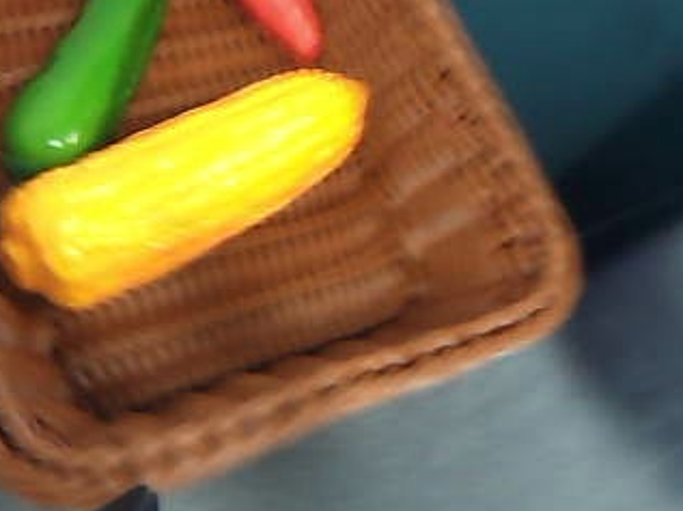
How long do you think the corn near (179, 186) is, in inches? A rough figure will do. It comes to about 5 in.
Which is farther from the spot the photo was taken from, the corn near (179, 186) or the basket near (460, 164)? The basket is the more distant one.
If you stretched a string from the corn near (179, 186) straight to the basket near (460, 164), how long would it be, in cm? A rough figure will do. Around 10 cm, point to point.
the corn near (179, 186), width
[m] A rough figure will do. Maybe 0.04 m.
